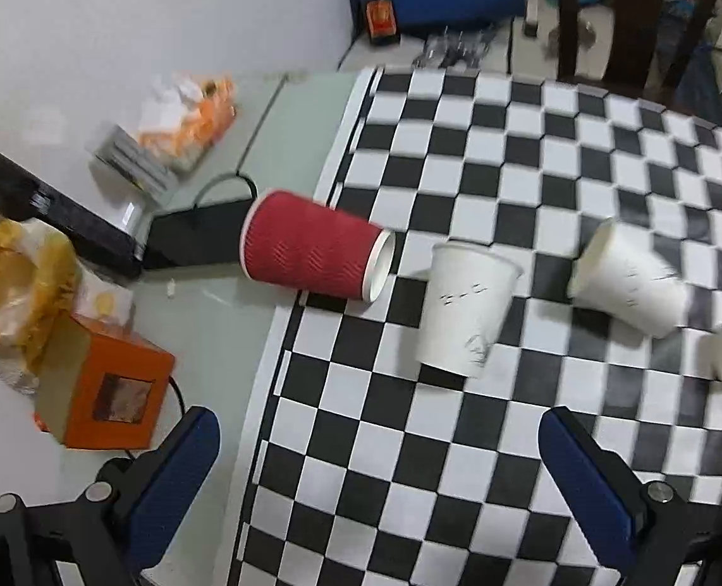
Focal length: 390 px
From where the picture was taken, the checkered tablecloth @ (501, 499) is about 10.6 inches away.
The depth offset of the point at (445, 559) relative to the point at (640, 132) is -2.4 inches.
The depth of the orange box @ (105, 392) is 12.0 inches.
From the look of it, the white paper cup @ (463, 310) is 10.4 inches from the camera.
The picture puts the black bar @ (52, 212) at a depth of 11.6 inches.
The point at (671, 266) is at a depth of 11.0 inches.
